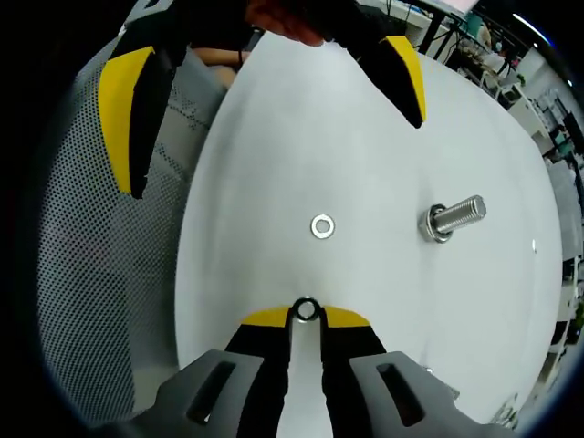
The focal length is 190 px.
Given that the large bolt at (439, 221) won't move, must the small metal washer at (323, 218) go left or right to reach it?
(1) right
(2) left
(1) right
Is the width of the small metal washer smaller than 8 millimetres?
(1) No
(2) Yes
(1) No
